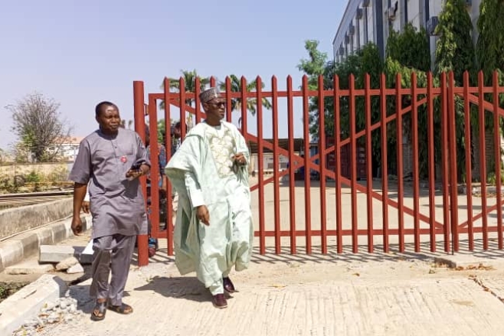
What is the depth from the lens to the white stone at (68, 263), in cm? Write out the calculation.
Edges: (55, 270), (76, 258)
Physical span parallel to the image plane: about 27.5 cm
Span in pixels = sqrt((76 - 55)^2 + (270 - 258)^2) = 24 px
Focal length: about 560 px
Distance from the camera = focal length * physical span / span in pixels = 560 * 27.5 / 24 = 641.7 cm
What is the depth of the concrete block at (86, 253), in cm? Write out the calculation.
Edges: (91, 239), (85, 264)
Physical span parallel to the image plane: about 26.3 cm
Span in pixels = sqrt((91 - 85)^2 + (264 - 239)^2) = 26 px
Distance from the camera = focal length * physical span / span in pixels = 560 * 26.3 / 26 = 566.5 cm
